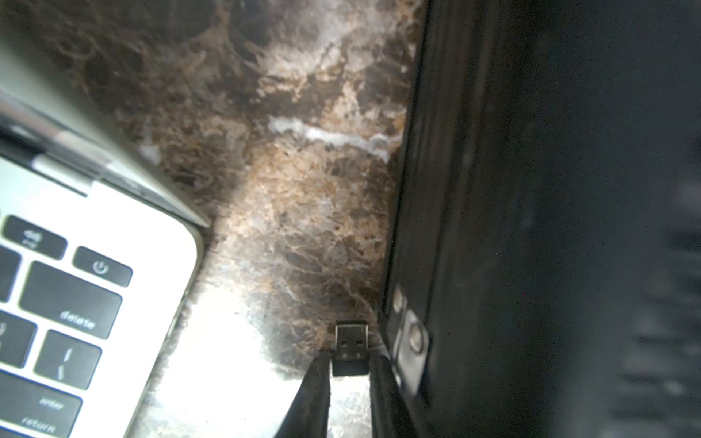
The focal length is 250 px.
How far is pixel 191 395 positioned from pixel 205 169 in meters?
0.08

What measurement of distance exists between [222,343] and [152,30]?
0.10m

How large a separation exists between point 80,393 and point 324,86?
12.5 centimetres

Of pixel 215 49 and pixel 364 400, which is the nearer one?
pixel 215 49

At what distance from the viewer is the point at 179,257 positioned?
77 millimetres

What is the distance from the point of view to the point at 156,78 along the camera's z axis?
76 millimetres

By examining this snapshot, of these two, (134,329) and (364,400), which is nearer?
(134,329)

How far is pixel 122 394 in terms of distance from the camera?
83 mm

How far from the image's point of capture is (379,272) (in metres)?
0.09

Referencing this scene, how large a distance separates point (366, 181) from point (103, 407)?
115 mm

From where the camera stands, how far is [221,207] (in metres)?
0.08

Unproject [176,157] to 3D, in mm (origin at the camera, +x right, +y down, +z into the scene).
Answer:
(-56, -21, 80)

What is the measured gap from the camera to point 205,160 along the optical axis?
0.266 feet

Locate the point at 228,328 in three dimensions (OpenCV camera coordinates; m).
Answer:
(-0.044, 0.035, 0.091)

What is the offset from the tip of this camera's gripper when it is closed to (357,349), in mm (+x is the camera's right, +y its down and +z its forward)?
(4, -6, 0)

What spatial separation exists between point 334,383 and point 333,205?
0.219 ft

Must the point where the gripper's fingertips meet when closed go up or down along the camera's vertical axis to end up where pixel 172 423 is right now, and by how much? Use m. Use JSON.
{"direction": "down", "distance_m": 0.021}

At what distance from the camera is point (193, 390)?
0.305 ft

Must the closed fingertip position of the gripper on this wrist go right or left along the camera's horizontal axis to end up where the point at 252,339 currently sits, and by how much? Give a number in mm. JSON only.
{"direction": "left", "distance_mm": 36}

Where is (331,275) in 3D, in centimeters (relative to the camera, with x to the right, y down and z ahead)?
(-0.6, 1.8, 9.1)

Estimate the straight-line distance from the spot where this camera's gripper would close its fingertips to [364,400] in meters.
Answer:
0.02

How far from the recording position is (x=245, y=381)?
0.09 meters

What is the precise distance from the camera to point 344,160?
0.09 meters
